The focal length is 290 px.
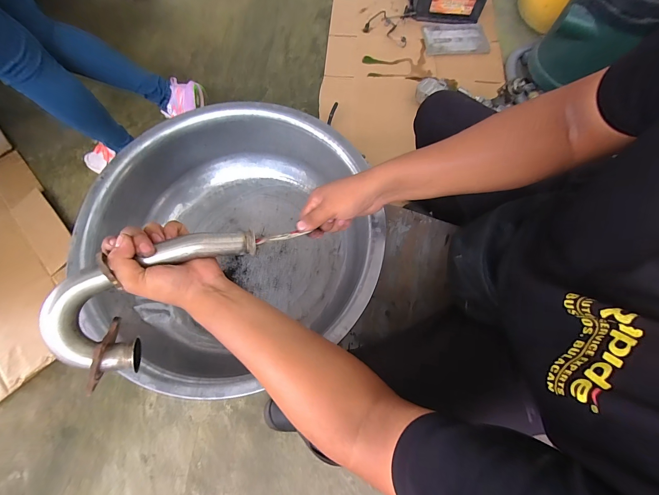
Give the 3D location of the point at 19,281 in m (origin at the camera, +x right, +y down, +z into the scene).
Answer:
(-0.998, 0.108, 0.929)

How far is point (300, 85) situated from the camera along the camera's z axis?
1.222 metres

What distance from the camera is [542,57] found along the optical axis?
44.76 inches

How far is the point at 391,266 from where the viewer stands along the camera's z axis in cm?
61.0

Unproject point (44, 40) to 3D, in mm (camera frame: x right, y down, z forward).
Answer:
(-727, -529, 738)

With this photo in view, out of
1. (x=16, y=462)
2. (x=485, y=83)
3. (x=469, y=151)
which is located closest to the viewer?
(x=469, y=151)

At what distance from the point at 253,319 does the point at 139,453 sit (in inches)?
31.29

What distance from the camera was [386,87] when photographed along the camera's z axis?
4.013 feet

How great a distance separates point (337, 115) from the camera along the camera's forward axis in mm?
1139

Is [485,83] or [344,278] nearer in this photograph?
[344,278]

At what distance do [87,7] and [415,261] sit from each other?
1.949 meters

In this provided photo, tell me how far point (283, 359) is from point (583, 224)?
34.0cm

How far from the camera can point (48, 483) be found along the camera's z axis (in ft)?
2.513

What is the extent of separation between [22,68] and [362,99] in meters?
1.015

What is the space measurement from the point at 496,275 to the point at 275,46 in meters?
1.447

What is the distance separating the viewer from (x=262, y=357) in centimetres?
31.2

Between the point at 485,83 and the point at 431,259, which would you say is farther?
the point at 485,83

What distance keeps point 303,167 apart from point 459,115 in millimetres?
352

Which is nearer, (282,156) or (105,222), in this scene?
(105,222)

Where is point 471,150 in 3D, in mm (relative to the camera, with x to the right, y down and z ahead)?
(176, -120, 358)

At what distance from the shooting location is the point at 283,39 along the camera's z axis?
4.523 feet

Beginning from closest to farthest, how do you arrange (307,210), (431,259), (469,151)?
(469,151), (307,210), (431,259)

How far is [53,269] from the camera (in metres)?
0.954
